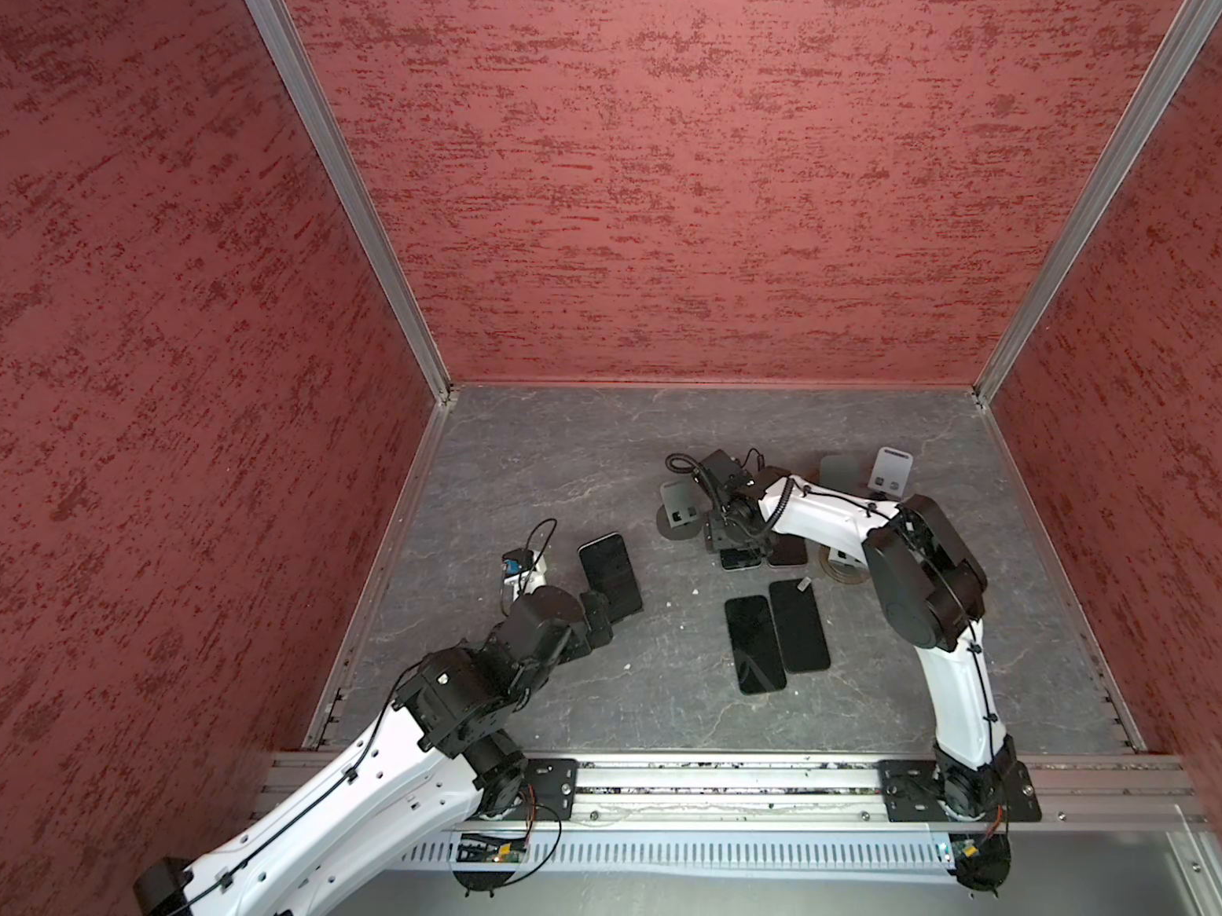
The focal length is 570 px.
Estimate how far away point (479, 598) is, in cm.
92.9
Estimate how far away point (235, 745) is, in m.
0.707
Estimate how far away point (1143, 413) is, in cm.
84.4
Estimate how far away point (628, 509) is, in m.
1.039
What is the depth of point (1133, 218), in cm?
86.2
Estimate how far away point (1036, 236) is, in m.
0.990
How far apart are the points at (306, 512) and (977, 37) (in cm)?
114.9
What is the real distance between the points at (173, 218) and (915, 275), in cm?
107.0
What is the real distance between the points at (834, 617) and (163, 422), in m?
0.903
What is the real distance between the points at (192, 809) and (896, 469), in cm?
106.0
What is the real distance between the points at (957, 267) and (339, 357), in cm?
107.2
